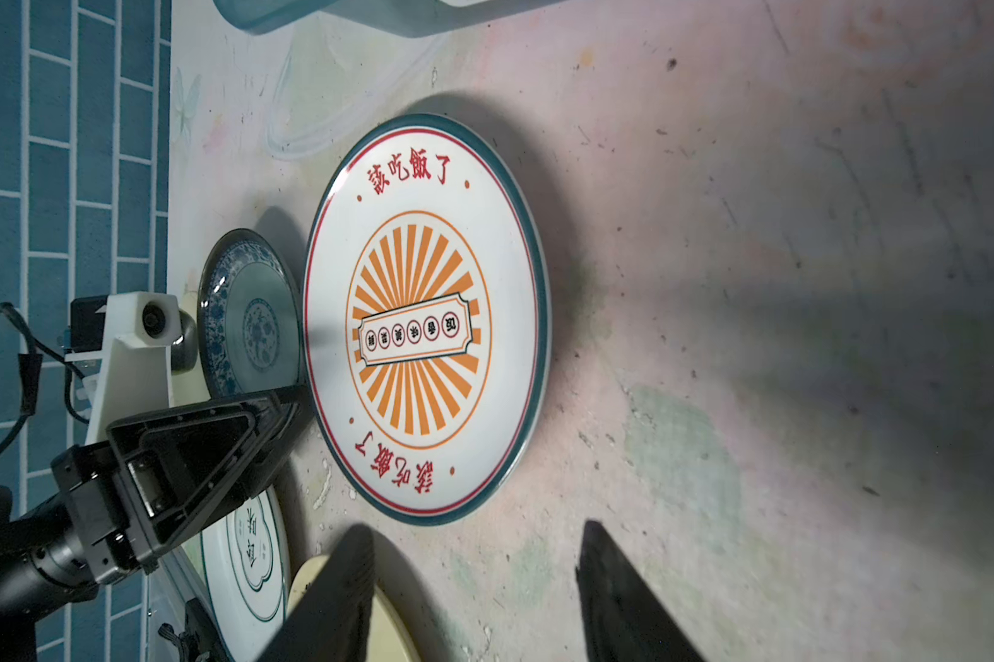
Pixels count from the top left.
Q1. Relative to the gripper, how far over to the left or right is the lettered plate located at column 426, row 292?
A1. 0.019 m to the left

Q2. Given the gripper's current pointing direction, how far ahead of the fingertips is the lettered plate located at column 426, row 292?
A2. 0.131 m

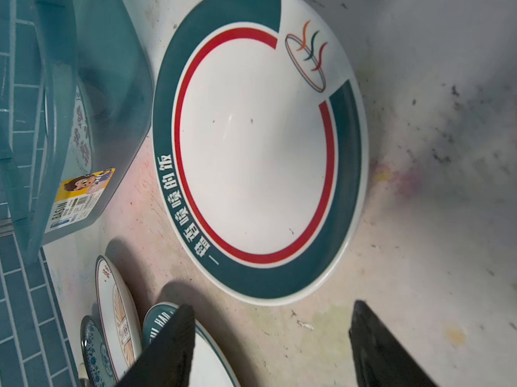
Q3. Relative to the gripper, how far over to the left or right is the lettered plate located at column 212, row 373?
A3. 0.050 m to the left

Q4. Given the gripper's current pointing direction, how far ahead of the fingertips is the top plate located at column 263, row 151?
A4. 0.095 m

